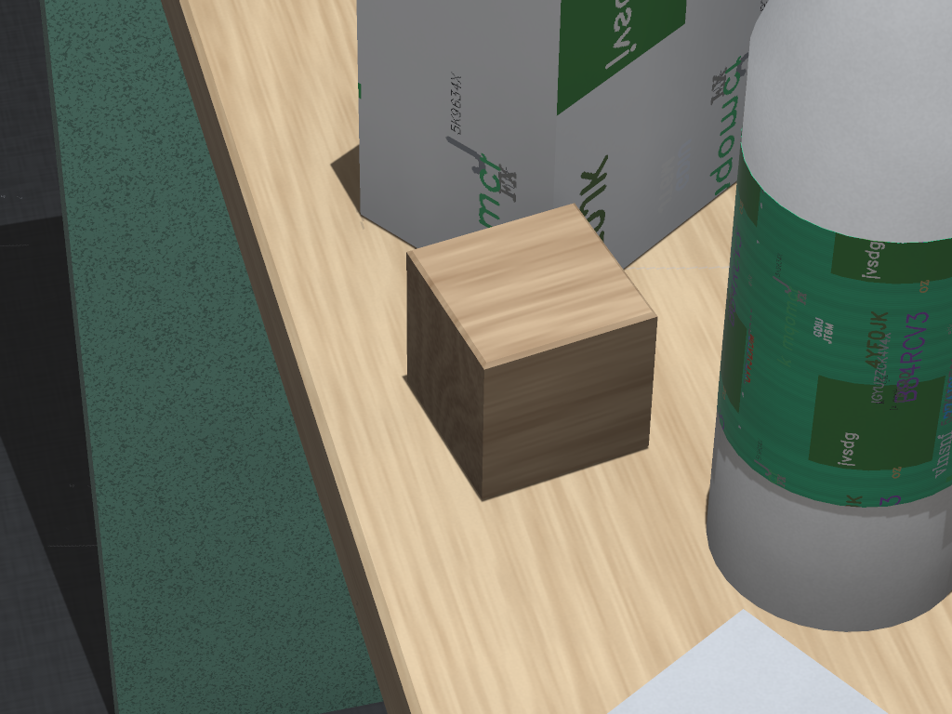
How far away from the viewer does the surface at (596, 241) sit?
Answer: around 71.8 cm
The cube near (530, 349) — depth?
Answer: around 69.1 cm
What's the 3D distance the surface at (116, 347) to the cube near (530, 349)?
Answer: around 64.9 cm
Let me know the depth of the surface at (390, 456).
Answer: around 72.7 cm
Work out how far the surface at (390, 456) is from the surface at (596, 241).
Answer: around 7.0 cm
Judge whether the surface at (712, 119) lies more than 40 cm away from the camera.
Answer: yes
